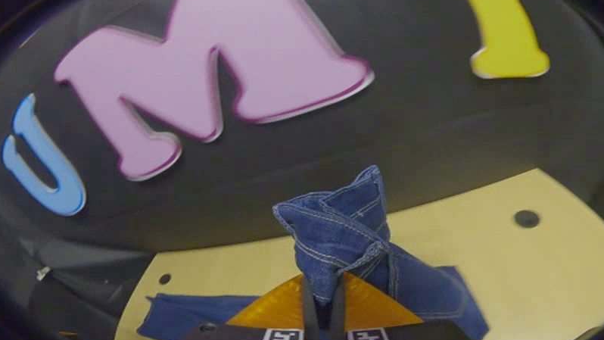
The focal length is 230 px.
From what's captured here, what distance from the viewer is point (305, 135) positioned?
32.3 cm

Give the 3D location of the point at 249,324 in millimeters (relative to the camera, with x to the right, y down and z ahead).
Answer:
(-25, 73, 74)

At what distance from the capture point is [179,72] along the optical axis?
0.786ft

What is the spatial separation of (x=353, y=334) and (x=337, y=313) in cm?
2.4

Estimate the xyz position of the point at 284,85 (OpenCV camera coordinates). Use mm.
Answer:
(-24, -123, 275)

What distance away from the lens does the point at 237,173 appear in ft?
1.182

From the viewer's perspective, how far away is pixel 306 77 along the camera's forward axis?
268 mm

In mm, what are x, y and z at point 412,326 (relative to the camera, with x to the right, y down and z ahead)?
(42, 67, 59)

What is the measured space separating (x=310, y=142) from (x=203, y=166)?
0.178 meters

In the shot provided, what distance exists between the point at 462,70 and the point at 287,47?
25.6cm

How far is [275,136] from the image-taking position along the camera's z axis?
0.322 m

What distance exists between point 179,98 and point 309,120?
0.191 meters

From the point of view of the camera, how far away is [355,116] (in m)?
0.305

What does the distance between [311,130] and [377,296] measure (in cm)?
26.2

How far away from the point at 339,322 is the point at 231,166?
0.314 meters

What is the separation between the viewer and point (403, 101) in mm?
290

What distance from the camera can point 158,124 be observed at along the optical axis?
0.291m

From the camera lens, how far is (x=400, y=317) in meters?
0.073
